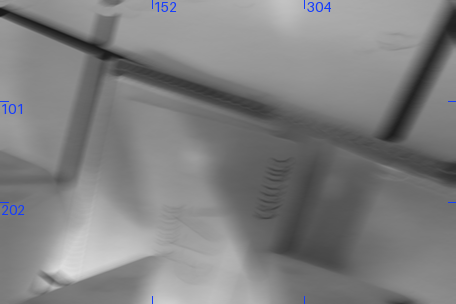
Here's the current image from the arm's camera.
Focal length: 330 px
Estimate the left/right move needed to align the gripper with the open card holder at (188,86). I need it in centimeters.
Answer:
0.7 cm left
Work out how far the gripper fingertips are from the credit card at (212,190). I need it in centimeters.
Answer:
Approx. 2.3 cm
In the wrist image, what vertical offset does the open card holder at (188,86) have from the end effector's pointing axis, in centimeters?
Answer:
4.6 cm up
